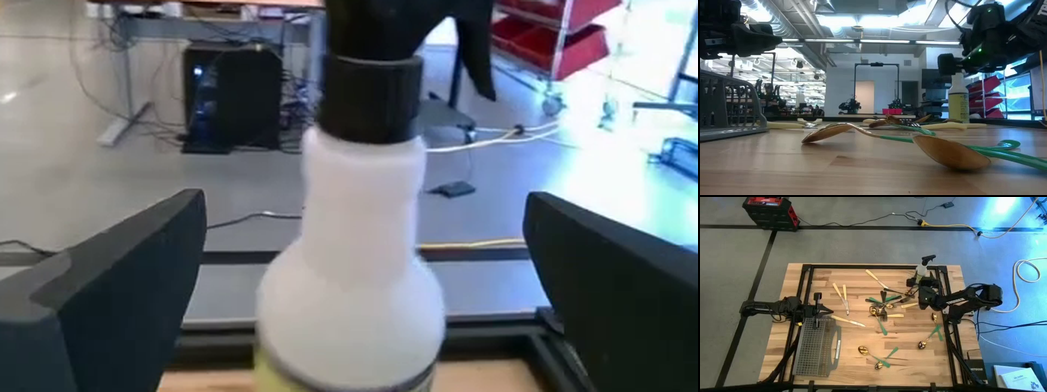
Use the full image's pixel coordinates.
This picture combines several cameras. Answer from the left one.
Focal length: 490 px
The spray bottle near [363, 164] lies roughly 5.2 cm from the fingertips.
